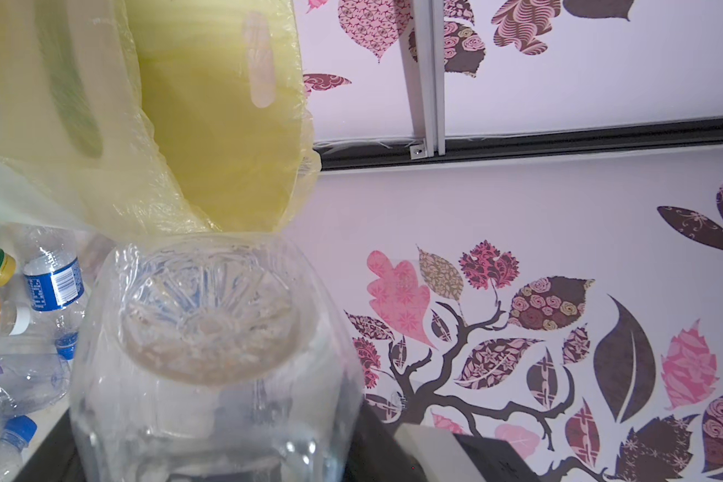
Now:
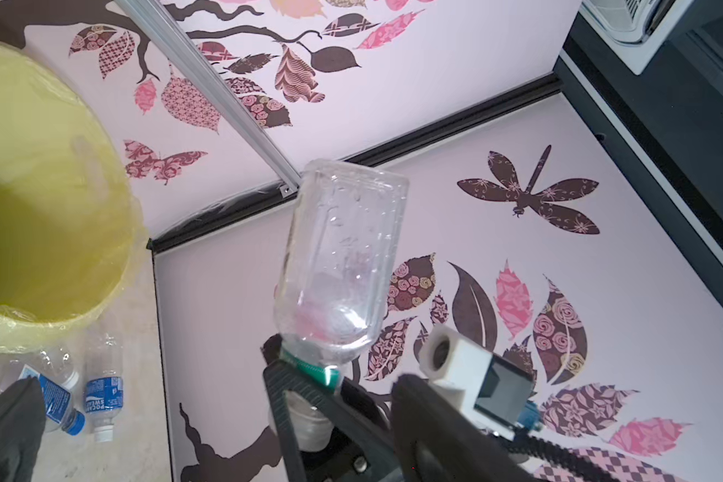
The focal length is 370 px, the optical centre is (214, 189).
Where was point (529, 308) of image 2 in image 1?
[710, 385]
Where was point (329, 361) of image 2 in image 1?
moved
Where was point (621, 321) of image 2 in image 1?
out of view
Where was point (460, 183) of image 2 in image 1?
[662, 209]
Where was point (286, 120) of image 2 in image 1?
[472, 68]
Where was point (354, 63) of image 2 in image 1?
[625, 12]
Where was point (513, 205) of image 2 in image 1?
out of view
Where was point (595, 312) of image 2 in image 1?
out of view
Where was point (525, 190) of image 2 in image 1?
out of view
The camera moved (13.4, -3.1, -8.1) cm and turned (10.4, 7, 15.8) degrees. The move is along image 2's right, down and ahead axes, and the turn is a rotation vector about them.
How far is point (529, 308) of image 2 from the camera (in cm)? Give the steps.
In image 1: (710, 385)
Lens distortion: small, but non-square pixels can throw off triangulation
Estimated depth ≈ 63.0 cm
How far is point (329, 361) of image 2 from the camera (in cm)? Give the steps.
In image 1: it moved, so can't triangulate
Estimated depth ≈ 20.5 cm
